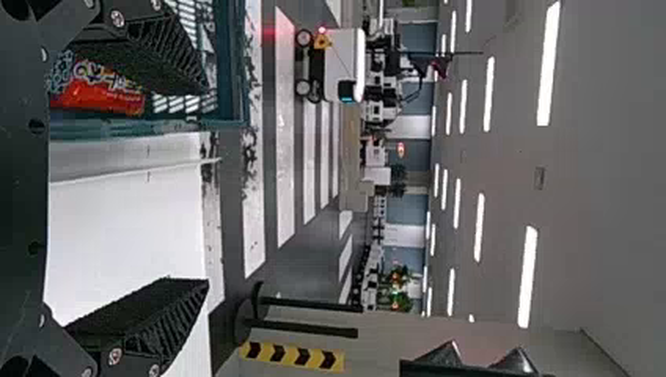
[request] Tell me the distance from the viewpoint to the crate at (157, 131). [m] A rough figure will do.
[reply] 0.3 m
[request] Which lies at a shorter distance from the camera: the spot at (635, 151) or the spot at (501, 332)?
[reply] the spot at (635, 151)
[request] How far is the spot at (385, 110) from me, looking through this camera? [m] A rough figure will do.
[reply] 9.5 m
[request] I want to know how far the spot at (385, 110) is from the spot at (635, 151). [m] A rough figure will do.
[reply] 7.5 m
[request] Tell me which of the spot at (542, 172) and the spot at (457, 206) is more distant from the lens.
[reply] the spot at (457, 206)
